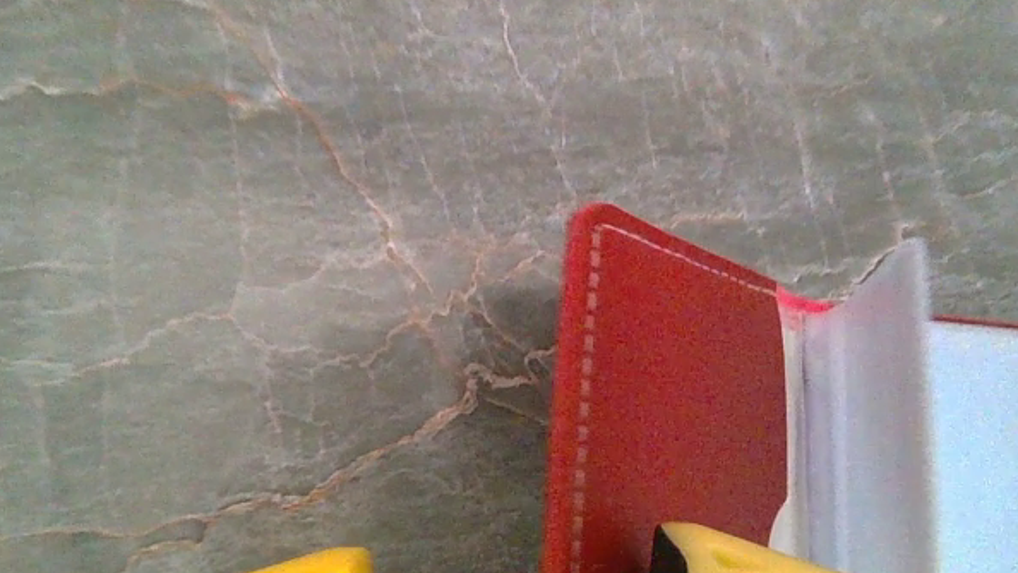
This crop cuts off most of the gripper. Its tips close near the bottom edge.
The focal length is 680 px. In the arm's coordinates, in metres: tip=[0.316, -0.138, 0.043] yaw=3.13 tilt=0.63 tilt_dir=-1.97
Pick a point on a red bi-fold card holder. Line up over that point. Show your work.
Red bi-fold card holder: at (691, 414)
Where the gripper would land: (464, 519)
Offset right in the picture ≈ 0.033 m
Offset up in the picture ≈ 0.019 m
Picture right, in the arm's axes = (cos(yaw), sin(yaw)) = (cos(3.13), sin(3.13)) = (-1.000, 0.012)
Picture up, in the arm's axes = (-sin(yaw), cos(yaw)) = (-0.012, -1.000)
Move = offset right · picture right + offset up · picture up = 0.033 · (-1.000, 0.012) + 0.019 · (-0.012, -1.000) = (-0.033, -0.019) m
New position = tip + move = (0.316, -0.138) + (-0.033, -0.019) = (0.283, -0.157) m
Distance to move = √((-0.033)² + (-0.019)²) = 0.038 m
Lined up before the move (within 0.02 m)? 0.038 ≥ 0.02, so no
